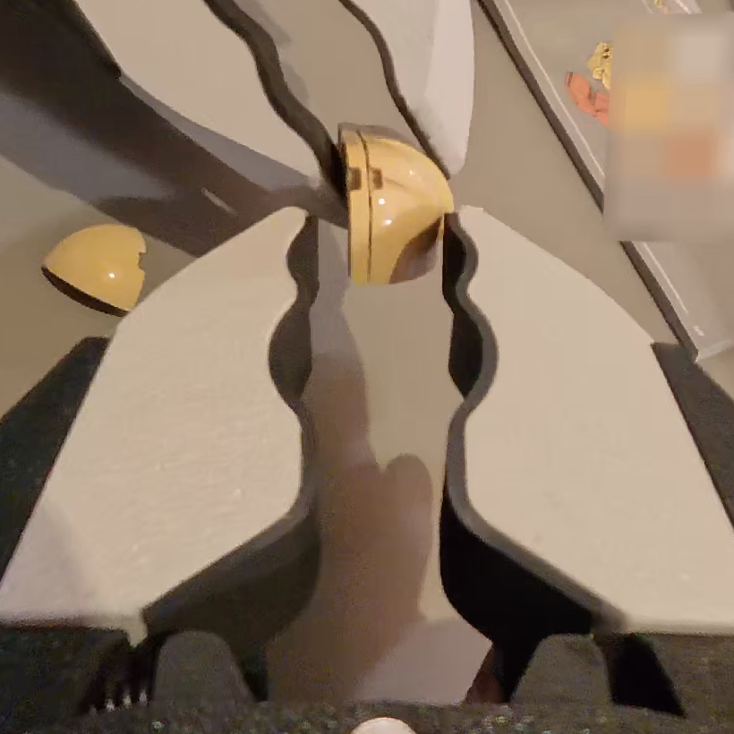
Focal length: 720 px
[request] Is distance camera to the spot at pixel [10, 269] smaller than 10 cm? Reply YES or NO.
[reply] NO.
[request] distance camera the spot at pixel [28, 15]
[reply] 18.8 cm.
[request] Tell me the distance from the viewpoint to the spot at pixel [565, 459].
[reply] 8.0 cm.
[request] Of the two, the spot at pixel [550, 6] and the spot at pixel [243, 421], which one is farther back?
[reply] The spot at pixel [550, 6].
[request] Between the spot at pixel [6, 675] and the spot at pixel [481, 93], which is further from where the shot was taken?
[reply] The spot at pixel [481, 93].
